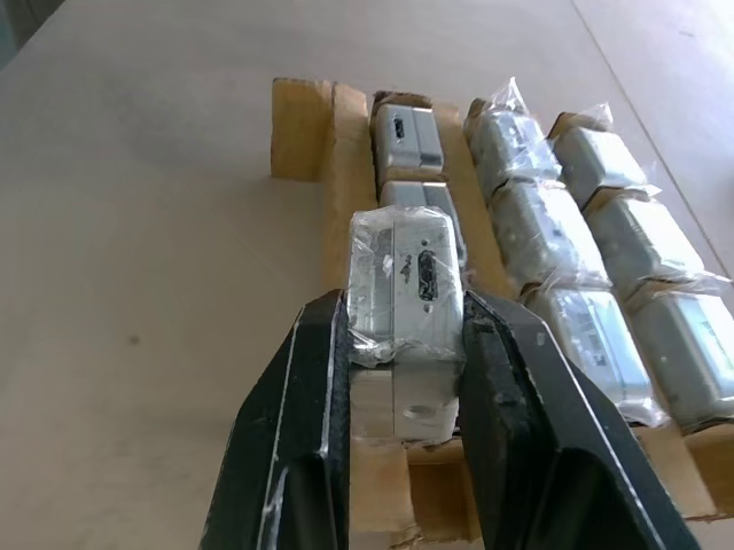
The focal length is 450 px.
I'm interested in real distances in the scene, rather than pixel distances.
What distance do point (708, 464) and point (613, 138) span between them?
0.424ft

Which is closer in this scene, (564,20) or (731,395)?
(731,395)

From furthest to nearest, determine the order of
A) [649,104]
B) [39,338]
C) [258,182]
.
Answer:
[649,104] > [258,182] > [39,338]

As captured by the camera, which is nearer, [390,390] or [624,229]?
[390,390]

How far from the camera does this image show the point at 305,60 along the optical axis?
273 mm

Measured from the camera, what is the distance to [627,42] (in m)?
0.363

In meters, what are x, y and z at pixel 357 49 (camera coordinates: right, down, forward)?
(-0.002, -0.144, 0.289)

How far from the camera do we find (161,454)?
5.28 inches

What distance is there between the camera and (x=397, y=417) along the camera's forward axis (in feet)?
0.302

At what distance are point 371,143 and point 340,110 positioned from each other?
2.0 cm

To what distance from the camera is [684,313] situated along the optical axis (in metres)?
0.139

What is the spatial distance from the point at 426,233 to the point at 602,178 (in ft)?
0.365

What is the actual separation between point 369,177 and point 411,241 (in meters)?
0.078

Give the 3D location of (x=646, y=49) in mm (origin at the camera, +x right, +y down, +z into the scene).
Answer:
(232, -182, 361)

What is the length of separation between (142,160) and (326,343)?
17.1 centimetres

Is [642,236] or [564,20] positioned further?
[564,20]

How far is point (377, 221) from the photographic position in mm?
104

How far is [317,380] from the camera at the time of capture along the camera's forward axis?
0.066 metres

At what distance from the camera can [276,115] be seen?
18.6 centimetres

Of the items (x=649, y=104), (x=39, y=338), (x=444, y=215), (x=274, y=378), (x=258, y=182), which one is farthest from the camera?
(x=649, y=104)

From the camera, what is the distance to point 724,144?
0.949 ft

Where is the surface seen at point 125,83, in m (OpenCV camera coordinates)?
(-0.123, -0.100, 0.234)

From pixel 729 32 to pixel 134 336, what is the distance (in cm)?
54.4
